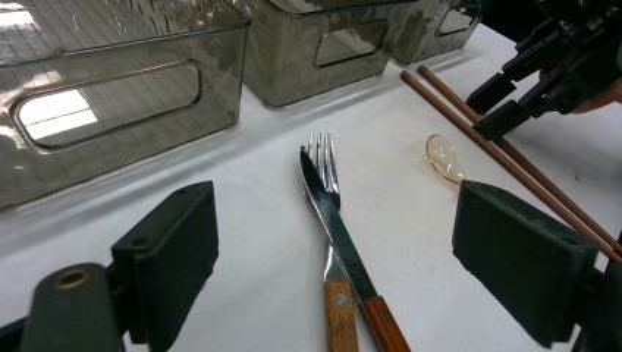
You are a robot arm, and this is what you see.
Input: Which has the larger depth value, the fork located at [323, 166] or the knife located at [333, 220]? Format: JSON
Output: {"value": "fork"}
Input: Camera distance of the point at [404, 84] (cm)? Format: JSON
Output: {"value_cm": 33.1}
Input: How far does the point at [360, 131] lie from the point of view of this shot (cm)? Format: JSON
Output: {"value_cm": 26.3}
Input: Could you estimate how far the point at [483, 44] is from the camera (cm)? Format: JSON
Output: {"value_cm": 45.9}
Input: Tell me whether the point at [279, 104] is closer to the camera than the point at [310, 226]. Format: JSON
Output: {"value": false}
Input: Order the point at [126, 145] and the point at [568, 66] by distance to the camera: which is closest? Format: JSON
Output: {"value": "point at [126, 145]"}
